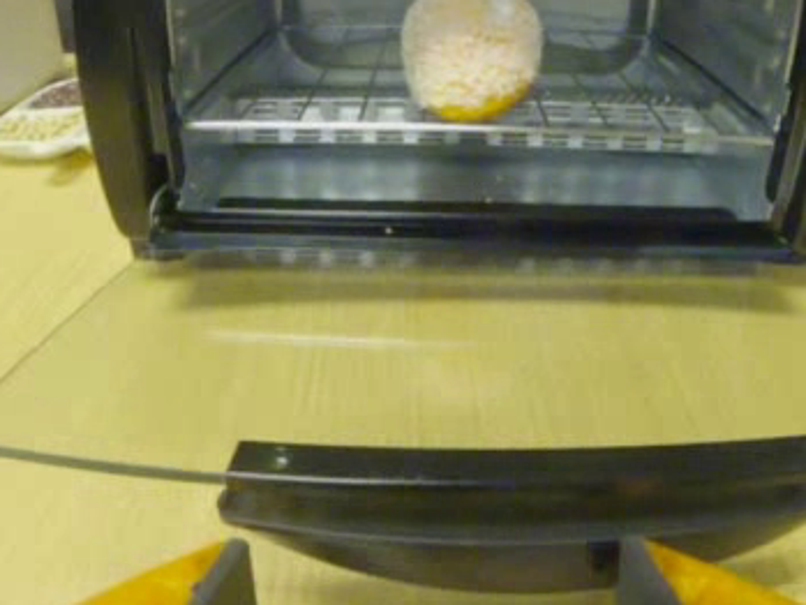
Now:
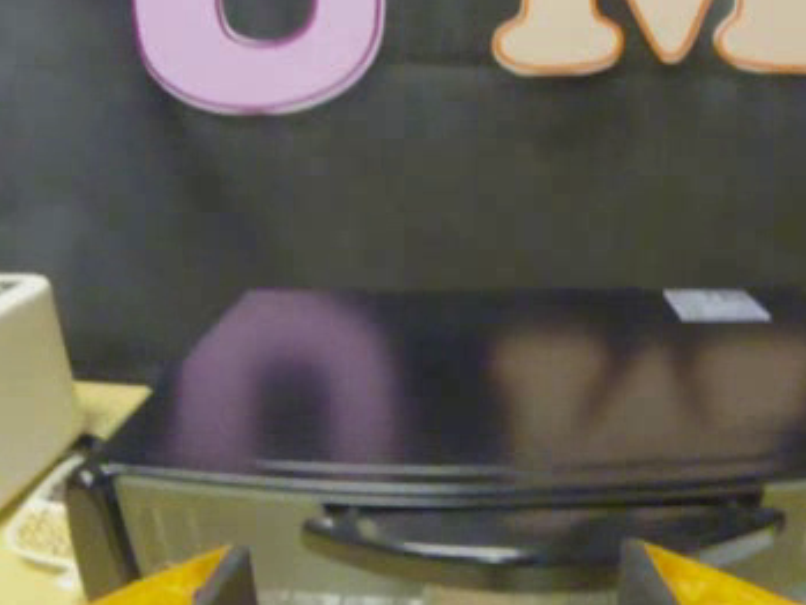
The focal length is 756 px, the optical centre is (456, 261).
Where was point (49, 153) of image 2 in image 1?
out of view
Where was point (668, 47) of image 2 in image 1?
out of view
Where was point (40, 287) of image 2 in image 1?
out of view
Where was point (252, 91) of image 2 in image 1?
out of view
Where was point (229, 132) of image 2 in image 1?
out of view
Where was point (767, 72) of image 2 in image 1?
out of view
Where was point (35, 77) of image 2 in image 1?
out of view
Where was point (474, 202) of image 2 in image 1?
out of view
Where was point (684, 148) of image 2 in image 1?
out of view
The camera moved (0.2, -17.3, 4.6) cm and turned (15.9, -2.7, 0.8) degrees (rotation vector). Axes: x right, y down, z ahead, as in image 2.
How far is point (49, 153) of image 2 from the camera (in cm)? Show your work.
Match in image 1: out of view, so can't triangulate
Depth by eye ≈ 69.2 cm
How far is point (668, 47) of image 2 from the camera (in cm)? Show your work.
Match in image 1: out of view, so can't triangulate
Depth by eye ≈ 63.1 cm
